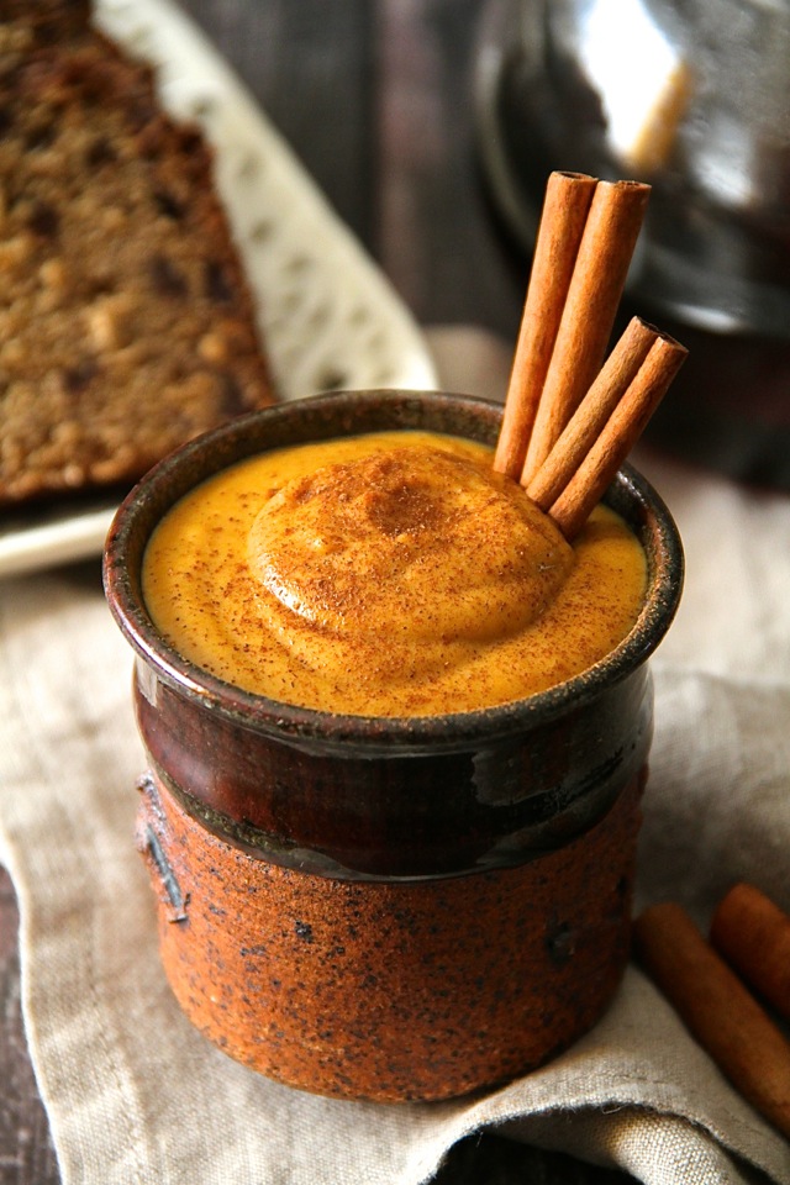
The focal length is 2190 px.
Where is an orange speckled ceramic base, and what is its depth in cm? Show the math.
Position in the image: (390, 957)
Opposite edges: (161, 949), (623, 964)
Apparent span = sqrt((623 - 161)^2 + (964 - 949)^2) = 462 px
Real span ≈ 7.3 cm
Depth = focal length * real span / apparent span = 2190 * 7.3 / 462 = 34.6 cm
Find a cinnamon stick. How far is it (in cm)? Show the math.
Position in the image: (588, 310)
Opposite edges: (528, 483), (630, 182)
Apparent span = sqrt((630 - 528)^2 + (483 - 182)^2) = 318 px
Real span ≈ 5.1 cm
Depth = focal length * real span / apparent span = 2190 * 5.1 / 318 = 35.1 cm
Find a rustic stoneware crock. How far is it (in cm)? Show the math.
Position in the image: (386, 826)
Opposite edges: (278, 406), (456, 1093)
Apparent span = sqrt((456 - 278)^2 + (1093 - 406)^2) = 710 px
Real span ≈ 10.8 cm
Depth = focal length * real span / apparent span = 2190 * 10.8 / 710 = 33.3 cm
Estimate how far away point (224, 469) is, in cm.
37.0
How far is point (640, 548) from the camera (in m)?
0.355
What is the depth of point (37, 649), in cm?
46.3
